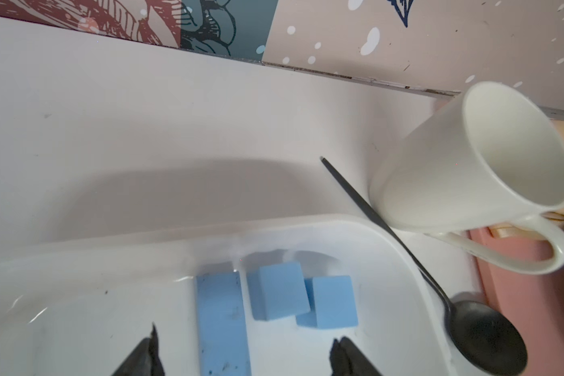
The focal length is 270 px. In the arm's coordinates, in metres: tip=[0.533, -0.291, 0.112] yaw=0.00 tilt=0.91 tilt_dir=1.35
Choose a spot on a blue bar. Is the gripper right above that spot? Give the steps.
Blue bar: at (222, 332)
Where the gripper would land: (209, 338)
Error right in the picture ≈ 0.008 m
Error up in the picture ≈ 0.003 m
Picture right, in the arm's axes = (cos(yaw), sin(yaw)) = (cos(0.00), sin(0.00)) = (1.000, 0.000)
Picture up, in the arm's axes = (-sin(yaw), cos(yaw)) = (0.000, 1.000)
Move = error right * picture right + error up * picture up = 0.008 * (1.000, 0.000) + 0.003 * (0.000, 1.000) = (0.008, 0.003) m
New position = tip + move = (0.533, -0.291) + (0.008, 0.003) = (0.541, -0.288) m
Distance to move = sqrt(0.008^2 + 0.003^2) = 0.009 m
Lined up (within 0.02 m)? 0.009 < 0.02, so yes
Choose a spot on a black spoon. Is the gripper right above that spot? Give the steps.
Black spoon: at (489, 341)
Where the gripper would land: (209, 338)
Error right in the picture ≈ 0.217 m
Error up in the picture ≈ -0.005 m
Picture right, in the arm's axes = (cos(yaw), sin(yaw)) = (cos(0.00), sin(0.00)) = (1.000, 0.000)
Picture up, in the arm's axes = (-sin(yaw), cos(yaw)) = (0.000, 1.000)
Move = error right * picture right + error up * picture up = 0.217 * (1.000, 0.000) + (-0.005) * (0.000, 1.000) = (0.217, -0.005) m
New position = tip + move = (0.533, -0.291) + (0.217, -0.005) = (0.750, -0.296) m
Distance to move = sqrt(0.217^2 + (-0.005)^2) = 0.217 m
Lined up (within 0.02 m)? 0.217 >= 0.02, so no
